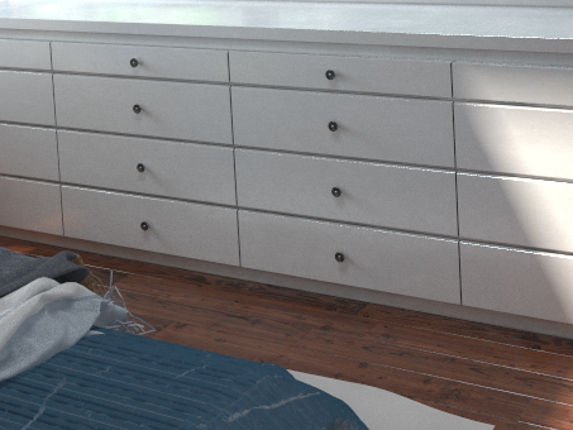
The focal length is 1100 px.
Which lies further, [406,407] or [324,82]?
[324,82]

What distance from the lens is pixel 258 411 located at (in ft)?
8.16

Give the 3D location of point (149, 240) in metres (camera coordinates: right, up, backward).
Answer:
(-0.49, -0.09, -4.04)

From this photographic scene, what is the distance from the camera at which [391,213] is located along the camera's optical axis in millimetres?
3528

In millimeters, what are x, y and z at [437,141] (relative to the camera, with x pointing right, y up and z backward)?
(451, 221, -3377)

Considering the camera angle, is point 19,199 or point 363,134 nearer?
point 363,134

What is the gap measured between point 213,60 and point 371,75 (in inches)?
22.8

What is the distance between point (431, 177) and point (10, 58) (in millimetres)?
1709

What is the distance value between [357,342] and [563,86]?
0.96 metres

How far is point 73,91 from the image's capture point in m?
4.02

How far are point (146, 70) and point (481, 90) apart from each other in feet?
3.97

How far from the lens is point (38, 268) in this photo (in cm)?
287

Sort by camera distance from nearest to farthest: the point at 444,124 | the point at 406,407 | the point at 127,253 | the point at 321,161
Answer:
the point at 406,407
the point at 444,124
the point at 321,161
the point at 127,253

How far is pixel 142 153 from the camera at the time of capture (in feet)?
13.0

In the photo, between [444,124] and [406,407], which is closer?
[406,407]

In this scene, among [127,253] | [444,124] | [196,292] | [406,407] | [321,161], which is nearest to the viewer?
[406,407]

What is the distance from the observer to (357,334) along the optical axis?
3.49m

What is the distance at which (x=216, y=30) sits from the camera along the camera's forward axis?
364cm

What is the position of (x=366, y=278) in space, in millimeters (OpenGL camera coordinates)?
(249, -190, -3645)

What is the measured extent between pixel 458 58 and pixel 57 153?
1.63 meters

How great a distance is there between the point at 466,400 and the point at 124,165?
1.52 meters

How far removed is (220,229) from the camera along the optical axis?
3872 mm

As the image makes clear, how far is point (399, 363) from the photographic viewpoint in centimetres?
330
